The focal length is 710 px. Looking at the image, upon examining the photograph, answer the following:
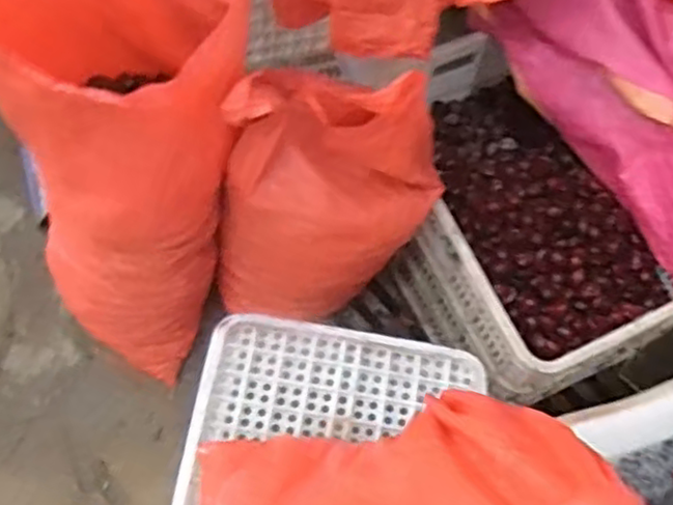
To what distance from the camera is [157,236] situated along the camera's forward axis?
1.081 meters

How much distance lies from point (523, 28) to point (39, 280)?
1086mm

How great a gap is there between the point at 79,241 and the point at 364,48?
543mm

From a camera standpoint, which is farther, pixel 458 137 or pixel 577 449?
pixel 458 137

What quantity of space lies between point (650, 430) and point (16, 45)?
0.877m

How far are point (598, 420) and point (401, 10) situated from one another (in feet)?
2.309

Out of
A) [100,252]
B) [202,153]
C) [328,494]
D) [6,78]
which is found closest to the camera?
[328,494]

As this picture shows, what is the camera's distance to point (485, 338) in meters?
1.235

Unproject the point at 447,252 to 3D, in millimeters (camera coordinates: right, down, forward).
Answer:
(193, 4, 1254)

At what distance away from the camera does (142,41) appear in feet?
3.918

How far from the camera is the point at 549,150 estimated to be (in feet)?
4.762

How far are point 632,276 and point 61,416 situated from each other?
114.0cm

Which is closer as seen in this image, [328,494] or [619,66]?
[328,494]

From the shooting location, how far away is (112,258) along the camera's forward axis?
3.675 ft

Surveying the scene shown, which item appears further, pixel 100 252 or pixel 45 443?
pixel 45 443

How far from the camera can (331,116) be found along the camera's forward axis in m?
0.998

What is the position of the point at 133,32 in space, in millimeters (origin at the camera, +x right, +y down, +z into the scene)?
(-325, -345, 1167)

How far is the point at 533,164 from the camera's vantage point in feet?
4.707

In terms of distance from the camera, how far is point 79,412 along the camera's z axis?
138.8 cm

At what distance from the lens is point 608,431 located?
69.5 cm

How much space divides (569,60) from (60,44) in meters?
0.850

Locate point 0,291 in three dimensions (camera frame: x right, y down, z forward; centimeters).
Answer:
(-73.4, 8.8, 151.7)

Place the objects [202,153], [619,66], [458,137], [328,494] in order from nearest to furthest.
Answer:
1. [328,494]
2. [202,153]
3. [619,66]
4. [458,137]
